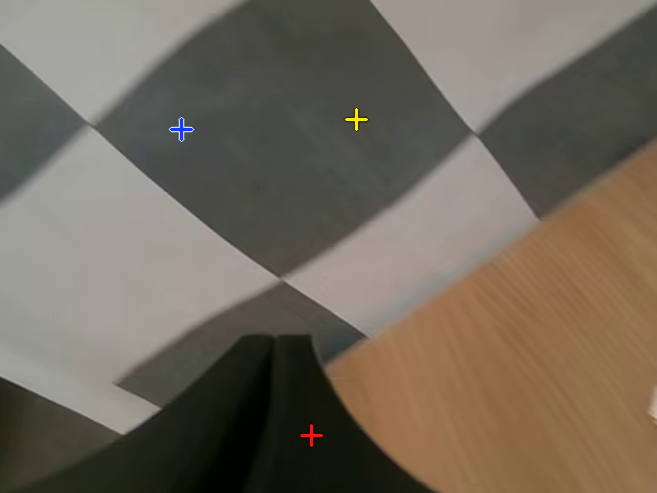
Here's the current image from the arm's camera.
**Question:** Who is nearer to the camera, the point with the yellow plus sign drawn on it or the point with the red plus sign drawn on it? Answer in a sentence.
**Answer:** Out of the point with the yellow plus sign drawn on it and the point with the red plus sign drawn on it, closest to the camera is the point with the red plus sign drawn on it.

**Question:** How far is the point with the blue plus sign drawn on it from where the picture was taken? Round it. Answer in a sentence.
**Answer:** The range from the camera to the point with the blue plus sign drawn on it is 33 cm.

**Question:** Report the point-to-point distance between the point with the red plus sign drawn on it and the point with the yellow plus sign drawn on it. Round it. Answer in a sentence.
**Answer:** The point with the yellow plus sign drawn on it lies at a distance from the point with the red plus sign drawn on it of about 28 cm.

